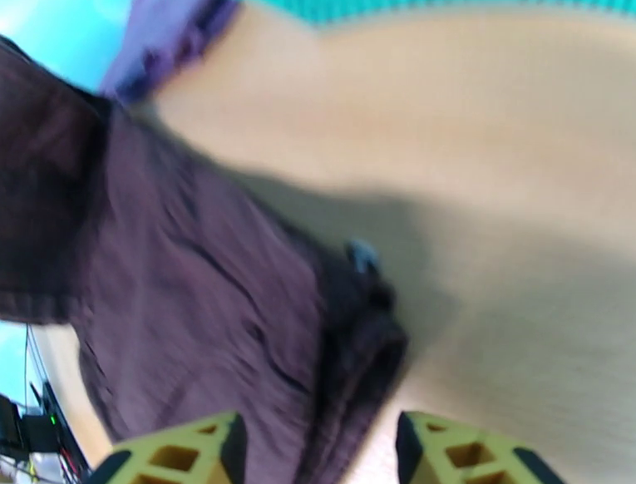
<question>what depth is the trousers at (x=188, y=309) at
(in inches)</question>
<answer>7.2</answer>
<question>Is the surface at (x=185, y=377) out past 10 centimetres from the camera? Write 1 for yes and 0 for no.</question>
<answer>1</answer>
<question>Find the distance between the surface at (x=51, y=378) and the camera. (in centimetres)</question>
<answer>37.5</answer>
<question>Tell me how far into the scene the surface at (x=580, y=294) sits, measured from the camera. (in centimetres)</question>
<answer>10.1</answer>
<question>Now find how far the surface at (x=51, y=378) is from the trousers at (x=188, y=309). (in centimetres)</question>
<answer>42.4</answer>
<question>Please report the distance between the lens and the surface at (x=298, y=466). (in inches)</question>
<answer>5.0</answer>
